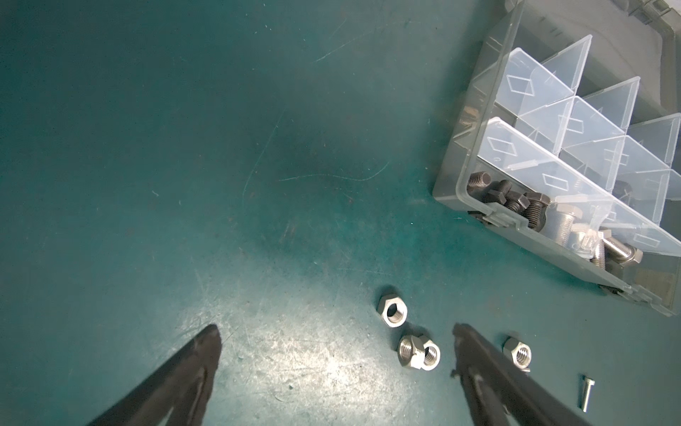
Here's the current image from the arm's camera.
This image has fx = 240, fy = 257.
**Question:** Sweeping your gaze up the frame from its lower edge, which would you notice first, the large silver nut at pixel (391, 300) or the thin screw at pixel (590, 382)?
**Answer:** The thin screw.

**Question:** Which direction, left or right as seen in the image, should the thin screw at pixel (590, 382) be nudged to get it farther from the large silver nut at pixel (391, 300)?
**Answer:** Right.

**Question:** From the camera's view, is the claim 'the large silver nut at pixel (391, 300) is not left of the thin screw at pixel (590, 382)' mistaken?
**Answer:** Yes.

